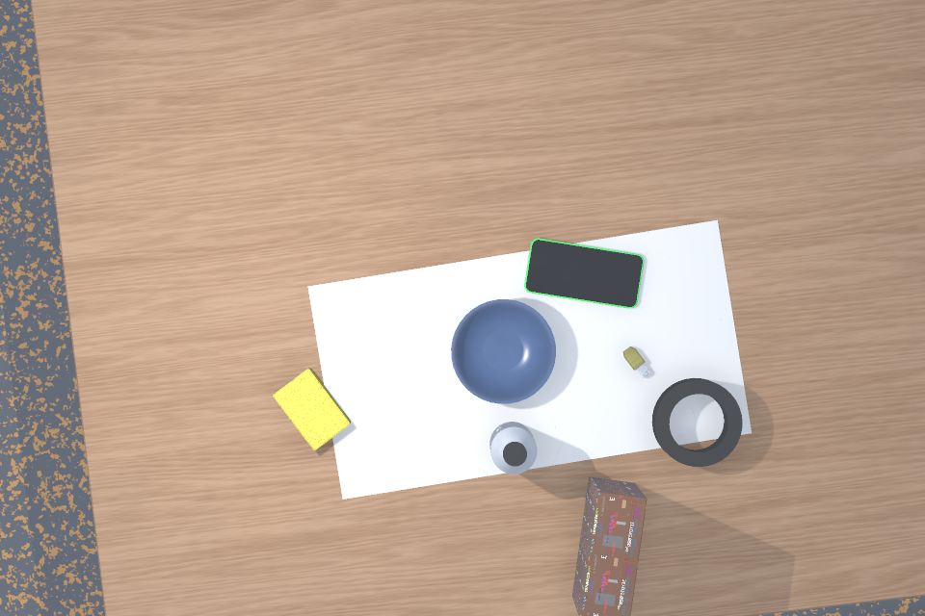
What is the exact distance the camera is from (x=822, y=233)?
3101 millimetres

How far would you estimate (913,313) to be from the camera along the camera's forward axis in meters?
3.103

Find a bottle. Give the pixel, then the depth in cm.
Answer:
(513, 448), 292.6 cm

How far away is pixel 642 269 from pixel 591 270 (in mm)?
67

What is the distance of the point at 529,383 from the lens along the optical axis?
3.080 m

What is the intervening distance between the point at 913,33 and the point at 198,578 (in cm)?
118.2

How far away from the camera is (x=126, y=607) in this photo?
3109mm

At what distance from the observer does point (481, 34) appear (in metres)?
3.097

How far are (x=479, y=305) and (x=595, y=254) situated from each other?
17.2cm

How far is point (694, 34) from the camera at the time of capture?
121.93 inches

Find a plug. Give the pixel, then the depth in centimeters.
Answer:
(636,361), 308.8 centimeters

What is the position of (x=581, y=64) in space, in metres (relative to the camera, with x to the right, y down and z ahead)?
(0.156, -0.319, 3.098)

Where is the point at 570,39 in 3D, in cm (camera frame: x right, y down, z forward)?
(14.2, -35.2, 309.7)

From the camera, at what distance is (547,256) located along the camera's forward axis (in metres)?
3.093

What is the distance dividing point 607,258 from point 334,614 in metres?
0.590

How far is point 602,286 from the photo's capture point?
3093 mm
